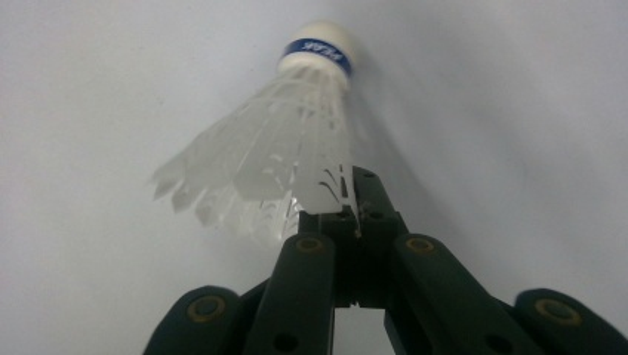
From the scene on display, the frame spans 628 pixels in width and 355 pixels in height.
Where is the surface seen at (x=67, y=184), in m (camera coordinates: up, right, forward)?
(-0.003, -0.112, 0.145)

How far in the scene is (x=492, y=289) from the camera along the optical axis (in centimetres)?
14.1

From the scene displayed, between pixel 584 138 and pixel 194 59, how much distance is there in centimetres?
16.9

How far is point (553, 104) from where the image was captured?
0.134 meters

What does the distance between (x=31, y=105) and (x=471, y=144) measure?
19.4 cm

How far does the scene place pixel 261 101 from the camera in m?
0.082

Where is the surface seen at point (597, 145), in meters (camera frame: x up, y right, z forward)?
(0.013, 0.120, 0.135)

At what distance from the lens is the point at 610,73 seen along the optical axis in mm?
133

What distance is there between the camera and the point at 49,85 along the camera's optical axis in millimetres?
142

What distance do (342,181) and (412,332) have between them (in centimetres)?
4.0

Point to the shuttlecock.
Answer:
(296, 147)

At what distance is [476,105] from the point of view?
0.135 m

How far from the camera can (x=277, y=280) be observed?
0.199 feet

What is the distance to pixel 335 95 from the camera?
0.273ft
